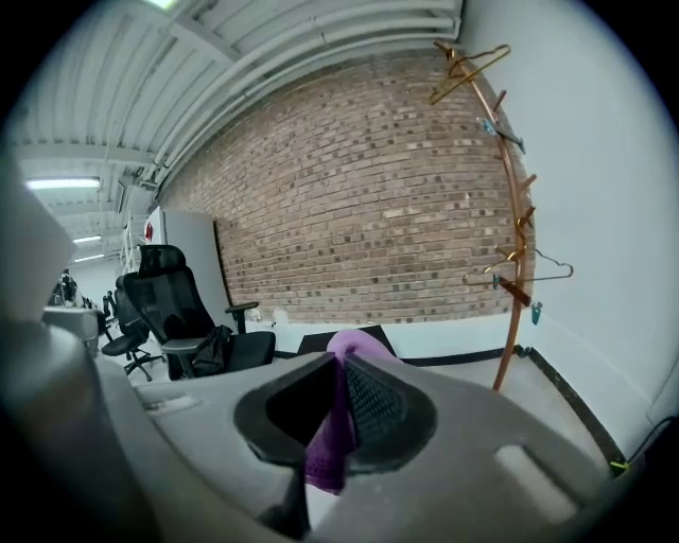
Depth of the spot at pixel x=328, y=141 from the viewer? Report lengths in centimeters.
Answer: 92.4
The spot at pixel x=320, y=210: more than 200 centimeters from the lens or not?
Answer: No
Which is more close to camera, the spot at pixel x=441, y=298 or the spot at pixel x=234, y=298?
Answer: spot at pixel x=441, y=298
